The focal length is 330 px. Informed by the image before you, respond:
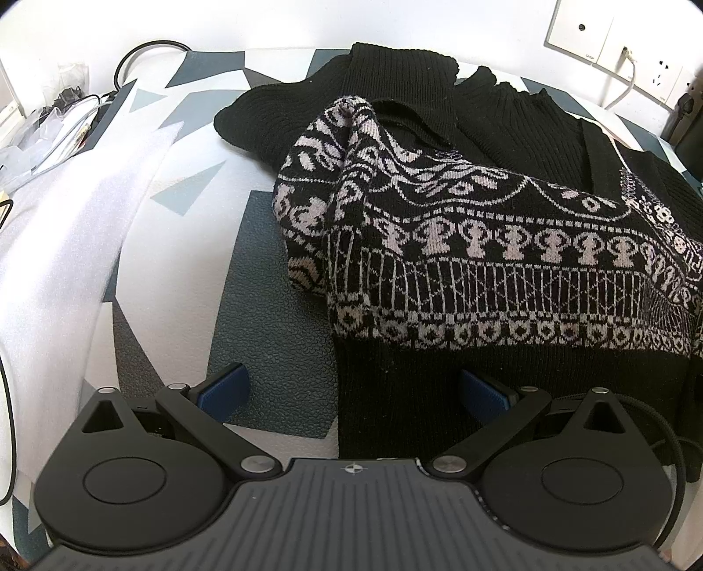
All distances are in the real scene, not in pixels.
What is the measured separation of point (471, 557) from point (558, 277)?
134 mm

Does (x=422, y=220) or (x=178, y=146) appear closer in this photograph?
(x=422, y=220)

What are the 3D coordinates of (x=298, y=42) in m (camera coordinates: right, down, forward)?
(-0.067, -0.318, 0.326)

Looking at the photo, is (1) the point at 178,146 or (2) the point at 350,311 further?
(1) the point at 178,146

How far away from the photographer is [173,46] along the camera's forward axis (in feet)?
1.00

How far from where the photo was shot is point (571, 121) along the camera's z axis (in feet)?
0.86

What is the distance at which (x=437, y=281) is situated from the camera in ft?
0.45

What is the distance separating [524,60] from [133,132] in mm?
482

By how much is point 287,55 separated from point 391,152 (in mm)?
275

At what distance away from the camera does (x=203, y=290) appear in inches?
6.70

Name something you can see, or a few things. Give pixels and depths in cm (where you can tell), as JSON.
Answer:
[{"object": "bench", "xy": [184, 246], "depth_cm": 18.4}, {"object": "white foam sheet", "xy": [66, 228]}]

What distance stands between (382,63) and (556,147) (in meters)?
0.18

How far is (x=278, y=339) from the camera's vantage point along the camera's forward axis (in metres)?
0.16

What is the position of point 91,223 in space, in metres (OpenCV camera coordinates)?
(-0.208, -0.054, 0.197)

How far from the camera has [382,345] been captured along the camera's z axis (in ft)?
0.44

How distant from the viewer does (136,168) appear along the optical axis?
0.22m

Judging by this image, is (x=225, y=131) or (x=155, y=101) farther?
(x=155, y=101)

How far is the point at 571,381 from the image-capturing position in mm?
129
